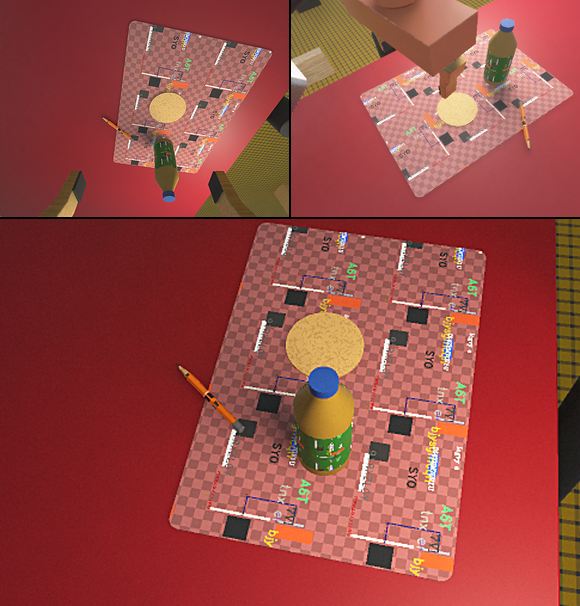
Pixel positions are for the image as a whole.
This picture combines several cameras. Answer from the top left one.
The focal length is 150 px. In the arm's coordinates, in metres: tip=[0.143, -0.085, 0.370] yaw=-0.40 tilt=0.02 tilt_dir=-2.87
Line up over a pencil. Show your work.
Pencil: pixel (118, 129)
Going straight down, the gripper lands at: (148, 60)
Offset right in the picture ≈ -0.090 m
Offset up in the picture ≈ -0.209 m
Picture right, in the arm's axes = (cos(yaw), sin(yaw)) = (cos(-0.40), sin(-0.40)) = (0.921, -0.389)
Picture up, in the arm's axes = (-sin(yaw), cos(yaw)) = (0.389, 0.921)
Move = offset right * picture right + offset up * picture up = -0.090 * (0.921, -0.389) + (-0.209) * (0.389, 0.921) = (-0.164, -0.157) m
Target = tip + move = (0.143, -0.085) + (-0.164, -0.157) = (-0.021, -0.242) m
Length of the move = sqrt((-0.164)^2 + (-0.157)^2) = 0.227 m
Lined up already (within 0.02 m)? 0.227 >= 0.02, so no
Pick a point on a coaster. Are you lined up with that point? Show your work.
Coaster: pixel (167, 107)
Going straight down, the gripper lands at: (148, 60)
Offset right in the picture ≈ 0.056 m
Offset up in the picture ≈ -0.128 m
Picture right, in the arm's axes = (cos(yaw), sin(yaw)) = (cos(-0.40), sin(-0.40)) = (0.921, -0.389)
Picture up, in the arm's axes = (-sin(yaw), cos(yaw)) = (0.389, 0.921)
Move = offset right * picture right + offset up * picture up = 0.056 * (0.921, -0.389) + (-0.128) * (0.389, 0.921) = (0.002, -0.140) m
Target = tip + move = (0.143, -0.085) + (0.002, -0.140) = (0.145, -0.225) m
Length of the move = sqrt(0.002^2 + (-0.140)^2) = 0.140 m
Lined up (within 0.02 m)? 0.140 >= 0.02, so no
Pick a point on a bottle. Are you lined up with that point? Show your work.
Bottle: pixel (166, 168)
Going straight down, the gripper lands at: (148, 60)
Offset right in the picture ≈ 0.051 m
Offset up in the picture ≈ -0.253 m
Picture right, in the arm's axes = (cos(yaw), sin(yaw)) = (cos(-0.40), sin(-0.40)) = (0.921, -0.389)
Picture up, in the arm's axes = (-sin(yaw), cos(yaw)) = (0.389, 0.921)
Move = offset right * picture right + offset up * picture up = 0.051 * (0.921, -0.389) + (-0.253) * (0.389, 0.921) = (-0.051, -0.253) m
Target = tip + move = (0.143, -0.085) + (-0.051, -0.253) = (0.092, -0.338) m
Length of the move = sqrt((-0.051)^2 + (-0.253)^2) = 0.258 m
Lined up (within 0.02 m)? 0.258 >= 0.02, so no
